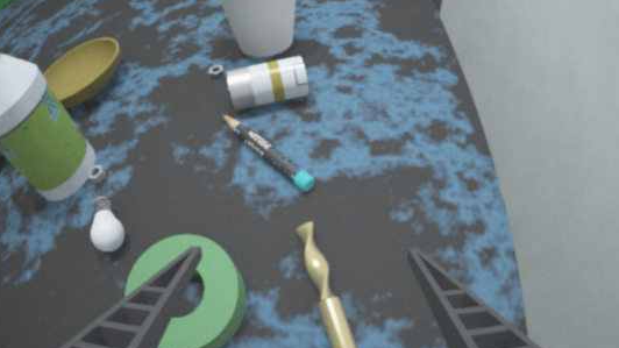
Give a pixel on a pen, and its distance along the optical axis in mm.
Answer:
[271,154], 241 mm

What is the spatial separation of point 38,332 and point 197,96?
0.24 meters

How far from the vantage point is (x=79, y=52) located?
1.123 feet

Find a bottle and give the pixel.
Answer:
[27, 121]

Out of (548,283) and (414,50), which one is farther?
(548,283)

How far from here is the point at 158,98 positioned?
30.5 cm

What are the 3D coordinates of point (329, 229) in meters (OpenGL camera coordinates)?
(0.013, -0.035, -0.216)

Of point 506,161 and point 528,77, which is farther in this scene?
point 506,161

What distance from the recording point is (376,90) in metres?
0.29

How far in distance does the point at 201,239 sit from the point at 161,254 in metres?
0.03

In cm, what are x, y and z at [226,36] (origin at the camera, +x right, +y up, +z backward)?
(-9.2, 15.2, -36.0)

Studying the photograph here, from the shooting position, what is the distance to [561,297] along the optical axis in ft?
1.22

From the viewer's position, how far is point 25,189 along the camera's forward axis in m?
0.25

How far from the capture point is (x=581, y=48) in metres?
0.34

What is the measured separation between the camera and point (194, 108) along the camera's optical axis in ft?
0.96

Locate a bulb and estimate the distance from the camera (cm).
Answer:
(106, 226), 19.9 cm

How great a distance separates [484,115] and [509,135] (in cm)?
13.0

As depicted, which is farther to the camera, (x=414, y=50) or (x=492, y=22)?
(x=492, y=22)

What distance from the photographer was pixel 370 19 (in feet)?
1.19

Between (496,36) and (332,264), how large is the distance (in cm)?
63.2

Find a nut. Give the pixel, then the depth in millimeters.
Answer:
(94, 175), 254 millimeters

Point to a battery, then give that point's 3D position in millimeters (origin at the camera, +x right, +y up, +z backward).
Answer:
[268,83], at (-32, 70, -263)
